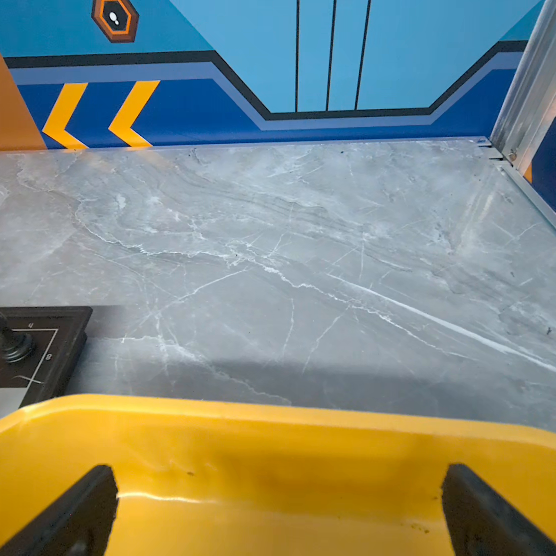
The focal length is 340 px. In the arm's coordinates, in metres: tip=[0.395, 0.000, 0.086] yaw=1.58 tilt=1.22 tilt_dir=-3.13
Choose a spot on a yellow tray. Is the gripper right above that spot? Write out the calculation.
Yellow tray: at (274, 501)
Going straight down, the gripper lands at: (278, 534)
Gap right in the image ~ -0.002 m
Gap up in the image ~ 0.011 m
Image right, in the arm's axes = (cos(yaw), sin(yaw)) = (cos(1.58), sin(1.58)) = (-0.009, 1.000)
Image up, in the arm's axes = (-sin(yaw), cos(yaw)) = (-1.000, -0.009)
Move = gap right * image right + gap up * image up = -0.002 * (-0.009, 1.000) + 0.011 * (-1.000, -0.009) = (-0.011, -0.002) m
Target = tip + move = (0.395, 0.000) + (-0.011, -0.002) = (0.384, -0.002) m
Distance to move = sqrt((-0.011)**2 + (-0.002)**2) = 0.011 m
Lined up (within 0.02 m)? 0.011 < 0.02, so yes
